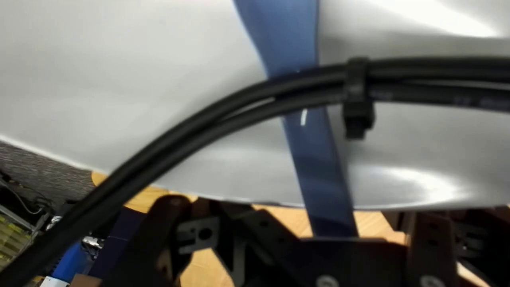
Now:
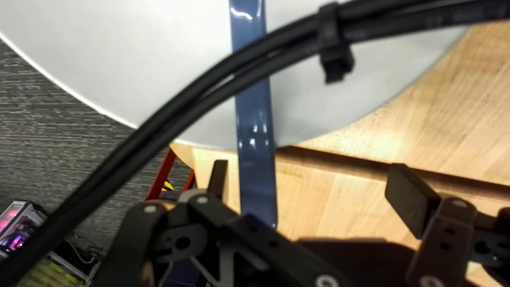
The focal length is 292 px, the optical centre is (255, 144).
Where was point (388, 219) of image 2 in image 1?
hidden
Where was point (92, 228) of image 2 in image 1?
[40, 179]
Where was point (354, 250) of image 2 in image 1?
on the gripper
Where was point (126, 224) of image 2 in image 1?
on the gripper
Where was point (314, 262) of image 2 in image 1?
on the gripper
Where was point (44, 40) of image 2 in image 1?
out of view
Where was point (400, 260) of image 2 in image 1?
on the gripper
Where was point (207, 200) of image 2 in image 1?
on the gripper
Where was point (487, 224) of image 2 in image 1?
on the gripper
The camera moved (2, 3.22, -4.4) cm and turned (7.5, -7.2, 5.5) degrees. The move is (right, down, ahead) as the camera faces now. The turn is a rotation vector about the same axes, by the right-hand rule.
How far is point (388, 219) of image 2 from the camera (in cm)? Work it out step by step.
In image 1: hidden, so can't triangulate
Depth by eye ≈ 26.8 cm
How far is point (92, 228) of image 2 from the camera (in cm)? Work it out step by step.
In image 1: (40, 179)
Lens distortion: small
Without the rotation = (40, 179) rotated by (-7.5, 7.2, -5.5) degrees = (93, 232)
Parallax in y = 232 - 228 = 4 px, too small to triangulate
Depth by eye ≈ 331.1 cm
